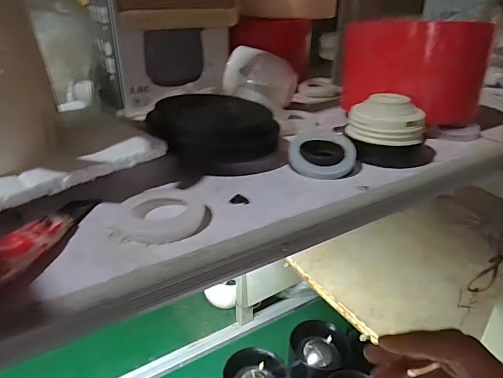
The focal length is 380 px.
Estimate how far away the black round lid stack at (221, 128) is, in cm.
35.1
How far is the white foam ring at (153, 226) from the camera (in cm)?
25.9
